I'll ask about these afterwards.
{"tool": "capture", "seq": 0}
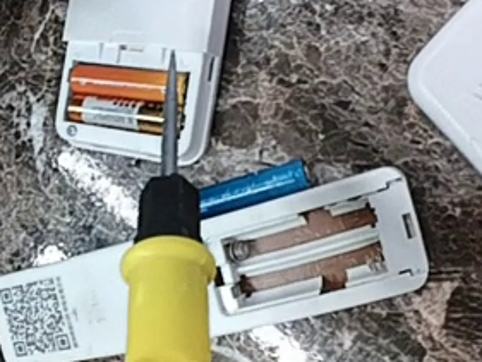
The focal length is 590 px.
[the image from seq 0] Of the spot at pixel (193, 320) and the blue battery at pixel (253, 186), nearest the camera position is the spot at pixel (193, 320).
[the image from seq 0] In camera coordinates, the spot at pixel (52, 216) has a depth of 21.2 cm.
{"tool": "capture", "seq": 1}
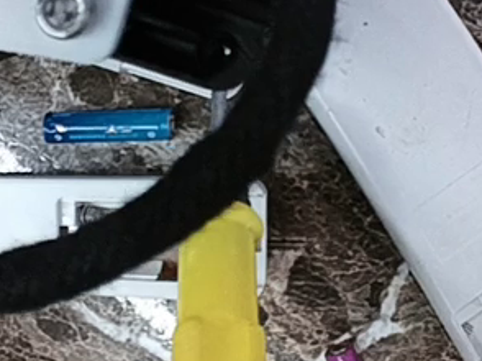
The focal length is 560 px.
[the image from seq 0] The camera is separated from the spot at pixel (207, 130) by 18.8 cm.
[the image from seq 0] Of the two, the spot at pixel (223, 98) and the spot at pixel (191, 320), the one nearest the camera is the spot at pixel (191, 320).
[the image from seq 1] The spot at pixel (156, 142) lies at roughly 17.8 cm from the camera.
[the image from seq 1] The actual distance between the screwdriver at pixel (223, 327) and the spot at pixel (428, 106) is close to 9.4 cm.
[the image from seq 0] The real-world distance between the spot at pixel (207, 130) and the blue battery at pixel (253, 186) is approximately 2.4 cm.
